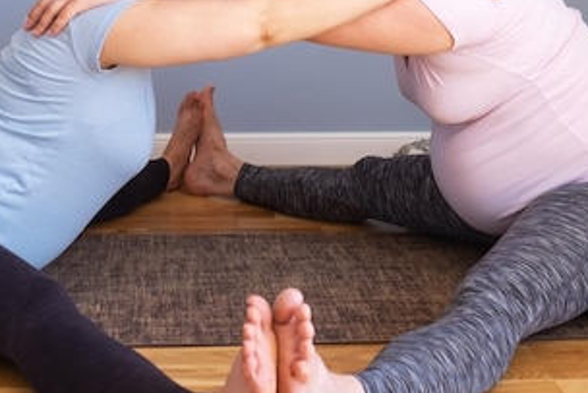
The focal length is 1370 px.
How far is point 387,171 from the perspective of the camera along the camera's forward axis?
3406 millimetres

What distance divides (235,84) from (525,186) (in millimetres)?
1636

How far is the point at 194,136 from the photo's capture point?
3.84m

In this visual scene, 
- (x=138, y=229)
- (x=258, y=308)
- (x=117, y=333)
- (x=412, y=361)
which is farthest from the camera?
(x=138, y=229)

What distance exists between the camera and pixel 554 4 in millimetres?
2685

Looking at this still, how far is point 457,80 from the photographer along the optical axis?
8.57 feet

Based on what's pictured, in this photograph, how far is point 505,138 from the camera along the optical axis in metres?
2.72

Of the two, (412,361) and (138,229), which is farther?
(138,229)

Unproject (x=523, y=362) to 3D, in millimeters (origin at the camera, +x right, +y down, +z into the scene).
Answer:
(421, 305, 2554)

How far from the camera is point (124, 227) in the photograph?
3459 mm

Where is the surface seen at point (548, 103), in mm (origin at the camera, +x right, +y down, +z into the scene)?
(495, -181, 2681)

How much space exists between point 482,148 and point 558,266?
1.06 feet

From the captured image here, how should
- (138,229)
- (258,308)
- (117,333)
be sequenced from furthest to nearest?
(138,229), (117,333), (258,308)

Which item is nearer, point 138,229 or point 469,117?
point 469,117

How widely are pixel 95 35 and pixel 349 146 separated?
201 cm

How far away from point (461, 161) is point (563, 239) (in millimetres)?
312

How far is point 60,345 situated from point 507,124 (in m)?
1.02

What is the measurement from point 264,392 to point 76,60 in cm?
83

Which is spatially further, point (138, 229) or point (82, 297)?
point (138, 229)

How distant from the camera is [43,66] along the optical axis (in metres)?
2.43

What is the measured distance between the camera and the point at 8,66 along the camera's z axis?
249 centimetres

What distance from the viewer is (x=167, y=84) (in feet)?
13.8

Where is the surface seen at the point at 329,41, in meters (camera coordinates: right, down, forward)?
(0.07, -0.28, 2.49)
